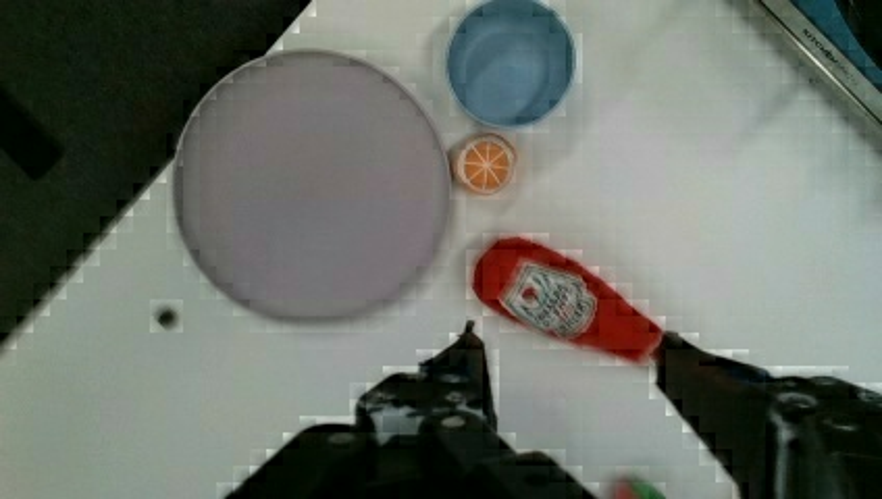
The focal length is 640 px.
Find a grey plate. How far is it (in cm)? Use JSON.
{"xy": [313, 173], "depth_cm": 55.2}
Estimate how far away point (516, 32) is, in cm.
55.5
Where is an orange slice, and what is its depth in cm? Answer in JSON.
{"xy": [485, 159], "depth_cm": 56.5}
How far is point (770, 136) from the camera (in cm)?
60.5
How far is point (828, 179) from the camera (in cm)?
60.9
